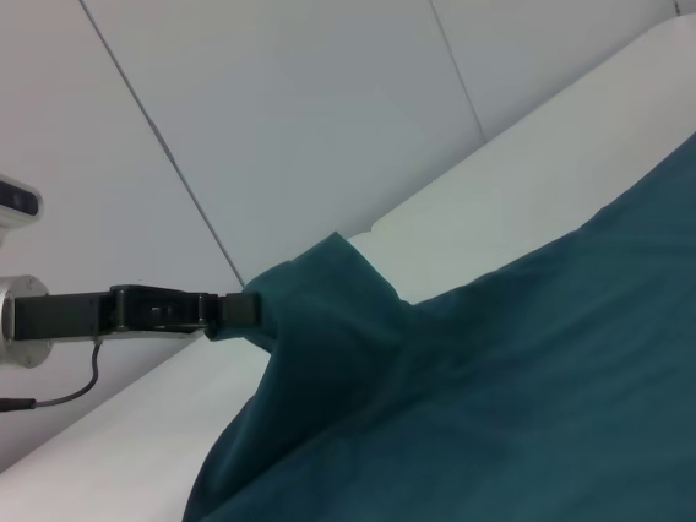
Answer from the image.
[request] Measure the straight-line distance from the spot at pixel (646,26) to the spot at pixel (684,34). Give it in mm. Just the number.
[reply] 101
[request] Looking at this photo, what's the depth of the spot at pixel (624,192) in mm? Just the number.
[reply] 646
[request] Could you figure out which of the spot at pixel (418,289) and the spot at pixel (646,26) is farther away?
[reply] spot at pixel (646,26)
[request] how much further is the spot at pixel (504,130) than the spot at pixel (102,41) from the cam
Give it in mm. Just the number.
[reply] 242
